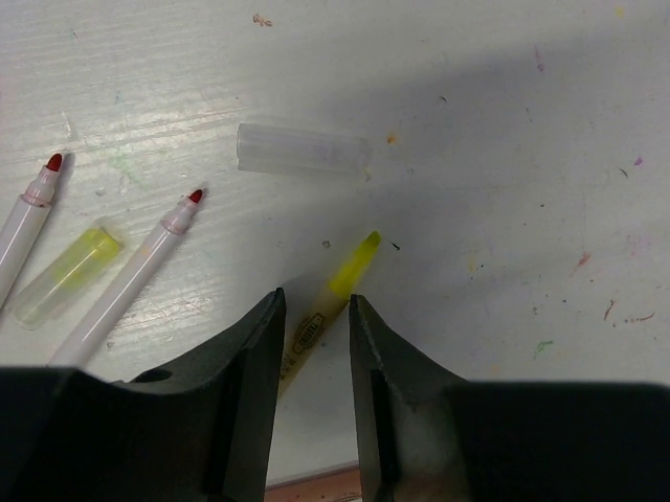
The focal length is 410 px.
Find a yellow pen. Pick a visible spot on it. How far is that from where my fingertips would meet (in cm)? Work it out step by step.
Where the fingertips would meet: at (317, 302), depth ≈ 14.9 cm
Yellow pen: at (329, 303), depth ≈ 15.4 cm
Forward = object depth − fingertip depth = 15.4 − 14.9 = 0.5 cm
Right of the fingertips ≈ 0.4 cm
Down from the fingertips ≈ 0.1 cm
Distance = √(forward² + right² + down²) = √(0.5² + 0.4² + 0.1²) = 0.6 cm
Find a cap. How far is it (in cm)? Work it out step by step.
Position in the image: (89, 255)
Edge pixels: (52, 263), (79, 292)
Apparent size = √((79 − 52)² + (292 − 263)²) = 40 px
Real size ≈ 1.3 cm
Distance from the camera = focal length × real size ÷ apparent size = 410 × 1.3 ÷ 40 = 13.3 cm
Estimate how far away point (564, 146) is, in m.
0.150
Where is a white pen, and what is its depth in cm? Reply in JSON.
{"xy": [80, 345], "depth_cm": 14.8}
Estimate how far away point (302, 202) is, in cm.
14.4
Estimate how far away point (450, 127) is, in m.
0.143
